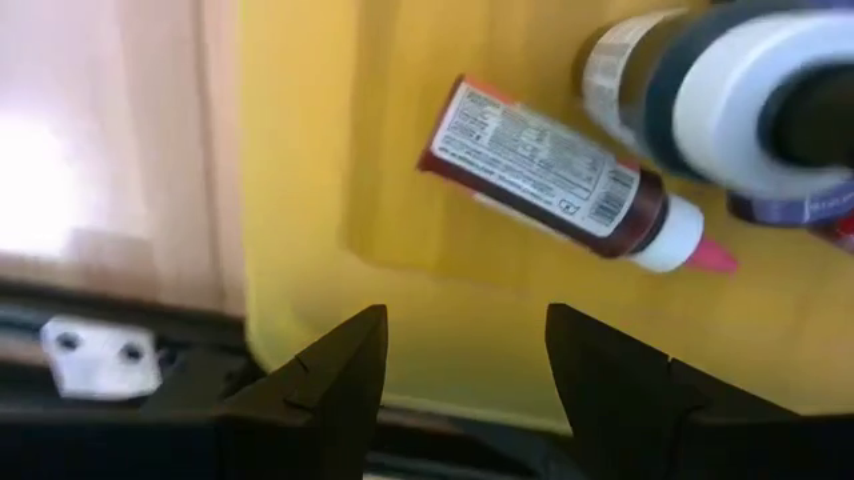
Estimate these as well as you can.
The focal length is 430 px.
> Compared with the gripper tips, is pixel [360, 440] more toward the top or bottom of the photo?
bottom
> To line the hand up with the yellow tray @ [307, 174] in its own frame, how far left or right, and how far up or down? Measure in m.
left: 0.060 m, then up: 0.023 m
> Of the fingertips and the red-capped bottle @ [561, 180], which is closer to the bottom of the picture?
the fingertips
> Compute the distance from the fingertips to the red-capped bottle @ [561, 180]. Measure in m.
roughly 0.053 m
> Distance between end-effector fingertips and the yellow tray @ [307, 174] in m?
roughly 0.100 m
